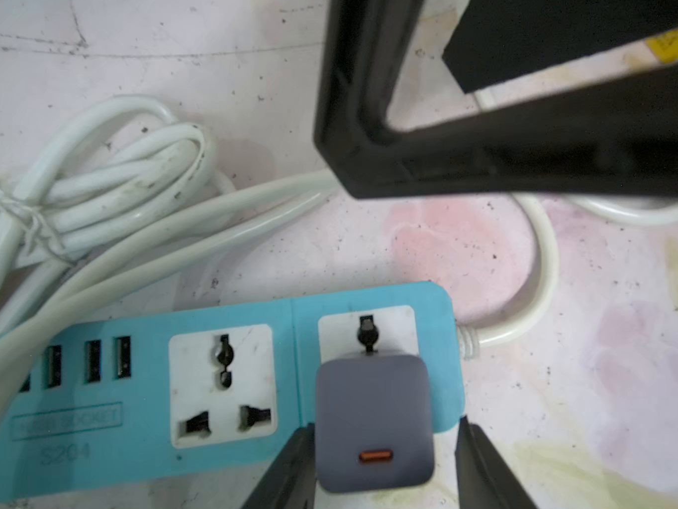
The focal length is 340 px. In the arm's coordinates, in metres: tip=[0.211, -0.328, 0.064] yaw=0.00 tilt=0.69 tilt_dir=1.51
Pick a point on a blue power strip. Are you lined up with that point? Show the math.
Blue power strip: at (80, 435)
Where the gripper would land if it went straight down: (388, 446)
Error right in the image ~ -0.098 m
Error up in the image ~ 0.001 m
Image right, in the arm's axes = (cos(yaw), sin(yaw)) = (cos(0.00), sin(0.00)) = (1.000, 0.000)
Image up, in the arm's axes = (-sin(yaw), cos(yaw)) = (0.000, 1.000)
Move = error right * image right + error up * image up = -0.098 * (1.000, 0.000) + 0.001 * (0.000, 1.000) = (-0.098, 0.001) m
New position = tip + move = (0.211, -0.328) + (-0.098, 0.001) = (0.113, -0.327) m
Length of the move = sqrt((-0.098)**2 + 0.001**2) = 0.098 m
Lined up (within 0.02 m)? 0.098 >= 0.02, so no
